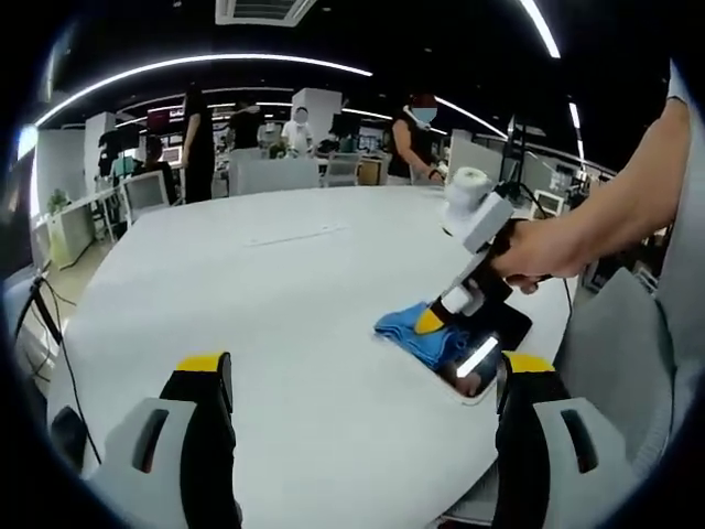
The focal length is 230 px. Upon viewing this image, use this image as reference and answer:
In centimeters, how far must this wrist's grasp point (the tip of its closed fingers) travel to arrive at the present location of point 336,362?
16.1

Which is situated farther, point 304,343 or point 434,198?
point 434,198

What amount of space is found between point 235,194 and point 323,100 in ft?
19.880

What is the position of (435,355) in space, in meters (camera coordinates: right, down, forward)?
(0.089, 0.111, 0.257)

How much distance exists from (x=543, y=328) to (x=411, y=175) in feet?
5.179

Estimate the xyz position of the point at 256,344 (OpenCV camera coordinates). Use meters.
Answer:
(-0.141, 0.107, 0.274)

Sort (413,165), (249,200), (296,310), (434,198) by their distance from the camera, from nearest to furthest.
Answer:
(296,310)
(249,200)
(434,198)
(413,165)

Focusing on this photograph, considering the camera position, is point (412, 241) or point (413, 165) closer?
point (412, 241)

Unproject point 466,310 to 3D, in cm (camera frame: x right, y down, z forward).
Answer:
(11.7, 5.2, 24.0)

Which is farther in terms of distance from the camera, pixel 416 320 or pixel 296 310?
pixel 296 310

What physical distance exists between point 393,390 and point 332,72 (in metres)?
6.258

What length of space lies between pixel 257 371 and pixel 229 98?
711.1 centimetres

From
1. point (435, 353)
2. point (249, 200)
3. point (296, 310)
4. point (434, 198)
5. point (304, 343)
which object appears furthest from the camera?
point (434, 198)

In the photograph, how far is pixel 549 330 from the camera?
0.318m

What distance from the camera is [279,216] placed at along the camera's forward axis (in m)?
0.756

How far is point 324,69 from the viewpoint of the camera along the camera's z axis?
161.59 inches

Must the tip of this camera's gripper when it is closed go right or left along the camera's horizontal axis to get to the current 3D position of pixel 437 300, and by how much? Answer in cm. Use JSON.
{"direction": "right", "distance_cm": 9.2}

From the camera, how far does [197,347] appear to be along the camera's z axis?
0.811 ft

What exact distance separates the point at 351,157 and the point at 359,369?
304.7 cm

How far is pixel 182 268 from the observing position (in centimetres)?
41.6

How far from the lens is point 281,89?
193.18 inches

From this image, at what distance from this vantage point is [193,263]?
1.437ft

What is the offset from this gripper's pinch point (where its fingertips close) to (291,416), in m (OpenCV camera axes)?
(-0.070, 0.105, 0.070)

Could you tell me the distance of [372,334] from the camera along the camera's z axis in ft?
1.028

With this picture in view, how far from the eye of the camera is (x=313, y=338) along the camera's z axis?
29.7 cm

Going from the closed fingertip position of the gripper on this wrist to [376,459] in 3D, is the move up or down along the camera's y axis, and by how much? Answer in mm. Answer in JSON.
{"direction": "down", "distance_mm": 130}

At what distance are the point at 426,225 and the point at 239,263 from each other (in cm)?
59.5
